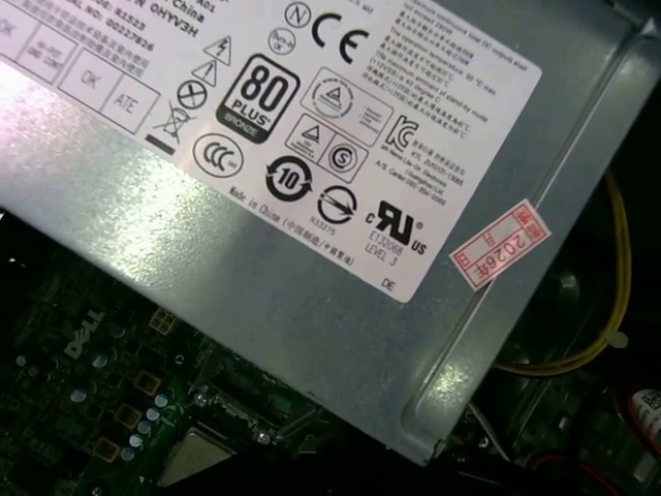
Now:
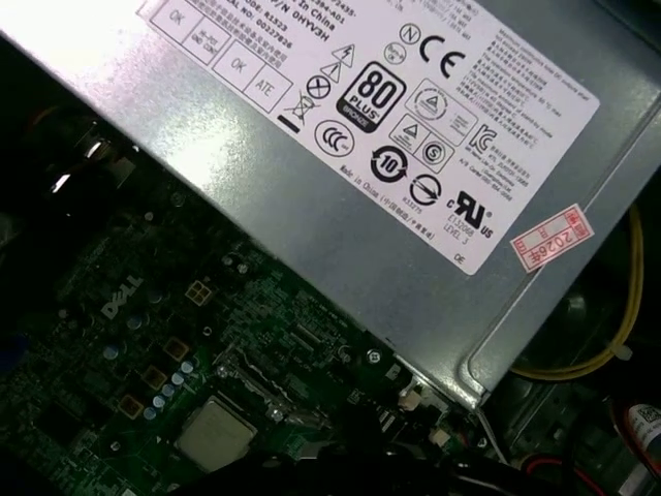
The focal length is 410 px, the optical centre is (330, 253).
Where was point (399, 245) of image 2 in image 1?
[312, 277]
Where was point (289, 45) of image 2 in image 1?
[150, 48]
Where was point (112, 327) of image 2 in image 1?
[77, 367]
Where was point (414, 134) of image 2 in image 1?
[316, 138]
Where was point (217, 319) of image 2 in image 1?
[188, 346]
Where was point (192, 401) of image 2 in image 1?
[172, 435]
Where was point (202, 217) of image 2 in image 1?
hidden
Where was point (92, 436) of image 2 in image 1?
[71, 485]
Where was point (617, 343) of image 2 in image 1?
[611, 330]
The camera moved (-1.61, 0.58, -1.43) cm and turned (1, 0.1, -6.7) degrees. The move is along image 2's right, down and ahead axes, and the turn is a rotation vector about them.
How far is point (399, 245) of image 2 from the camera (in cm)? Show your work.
Match in image 1: (312, 277)
Lens distortion: small
With the camera's turn undone = (312, 277) rotated by (-1, -0.1, 6.7) degrees = (308, 282)
Shift in x = 308 - 399 = -91 px
Pixels from centre = 308 - 330 = -22 px
Depth = (focal length * move right - pixels from centre * move ahead) / shift = (410 * (-1.61) - (-22) * (-1.43)) / (-91) = (-660.1 - 31.46) / (-91) = -691.56 / (-91) = 7.6 cm
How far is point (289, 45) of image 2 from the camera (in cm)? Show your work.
Match in image 1: (150, 48)
Lens distortion: small
With the camera's turn undone = (150, 48) rotated by (-1, -0.1, 6.7) degrees = (175, 37)
Shift in x = 175 - 289 = -114 px
Pixels from centre = 175 - 330 = -155 px
Depth = (focal length * move right - pixels from centre * move ahead) / shift = (410 * (-1.61) - (-155) * (-1.43)) / (-114) = (-660.1 - 221.65) / (-114) = -881.75 / (-114) = 7.7 cm
